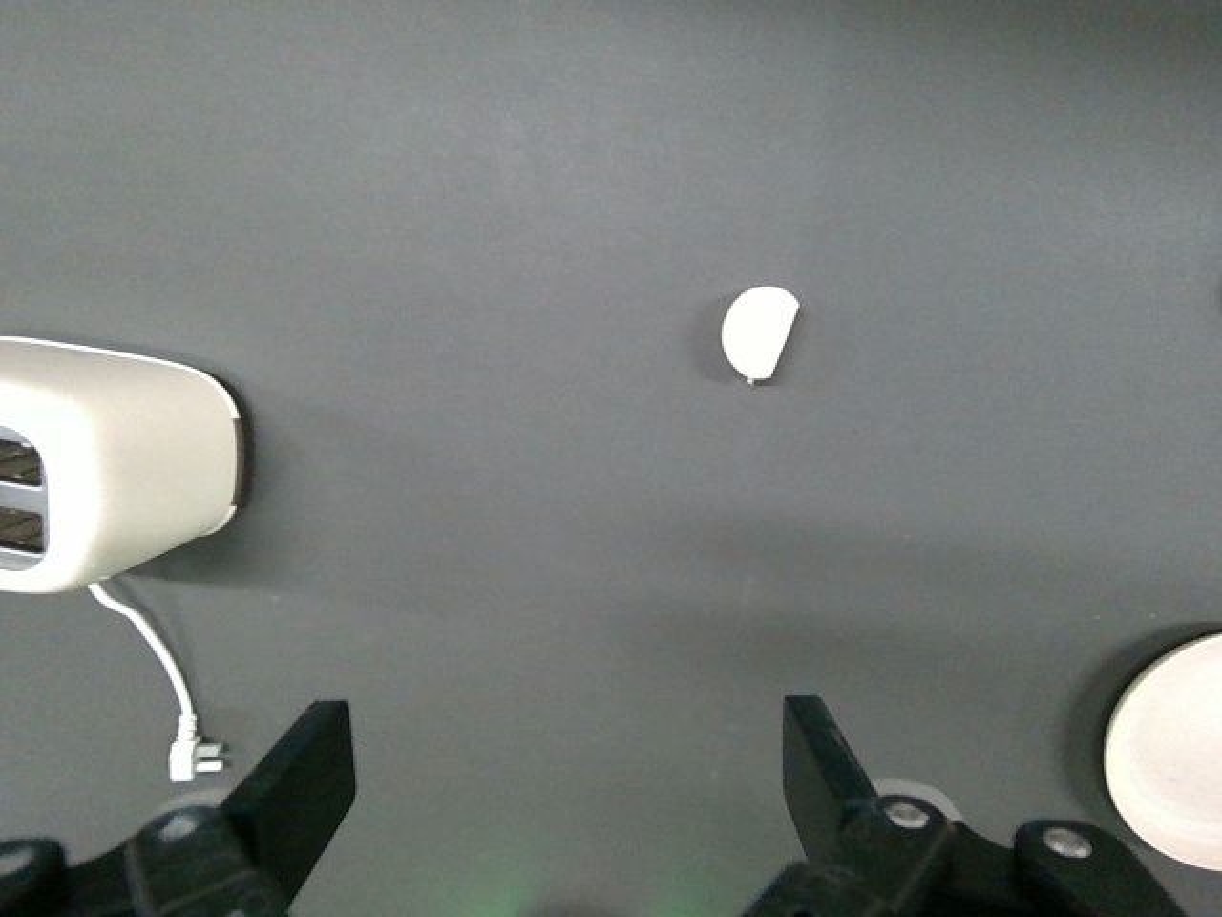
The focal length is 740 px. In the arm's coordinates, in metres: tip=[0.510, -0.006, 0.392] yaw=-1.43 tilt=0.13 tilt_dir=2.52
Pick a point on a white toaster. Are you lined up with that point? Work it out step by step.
White toaster: pixel (104, 465)
Where the gripper would land: (650, 454)
Offset right in the picture: about -0.305 m
Offset up in the picture: about 0.023 m
Picture right, in the arm's axes = (cos(yaw), sin(yaw)) = (cos(-1.43), sin(-1.43)) = (0.140, -0.990)
Picture up, in the arm's axes = (-sin(yaw), cos(yaw)) = (0.990, 0.140)
Move = offset right * picture right + offset up * picture up = -0.305 * (0.140, -0.990) + 0.023 * (0.990, 0.140) = (-0.020, 0.305) m
New position = tip + move = (0.510, -0.006) + (-0.020, 0.305) = (0.490, 0.299) m
Distance to move = sqrt((-0.020)^2 + 0.305^2) = 0.306 m
Lined up (within 0.02 m)? 0.306 >= 0.02, so no
